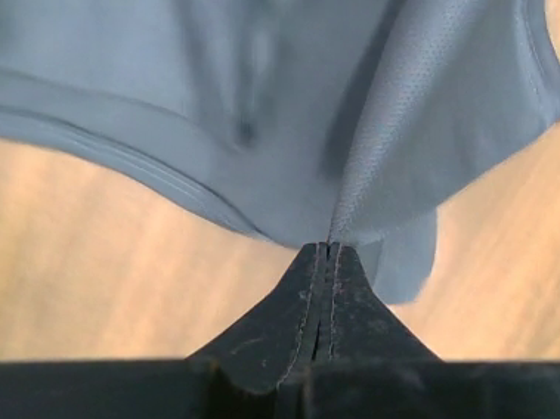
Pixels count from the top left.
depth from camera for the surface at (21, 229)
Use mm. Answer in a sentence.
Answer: From the viewpoint of this photo, the surface at (21, 229) is 259 millimetres away.
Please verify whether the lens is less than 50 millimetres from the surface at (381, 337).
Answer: No
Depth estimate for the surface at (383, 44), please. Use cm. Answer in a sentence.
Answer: Along the camera's viewing axis, the surface at (383, 44) is 21.6 centimetres out.
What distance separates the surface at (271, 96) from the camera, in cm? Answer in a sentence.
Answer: From the viewpoint of this photo, the surface at (271, 96) is 22.3 centimetres away.
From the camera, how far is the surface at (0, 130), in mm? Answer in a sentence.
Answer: The surface at (0, 130) lies at roughly 240 millimetres from the camera.
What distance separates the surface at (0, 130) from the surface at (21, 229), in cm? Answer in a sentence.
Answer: The real-world distance between the surface at (0, 130) and the surface at (21, 229) is approximately 4.4 centimetres.
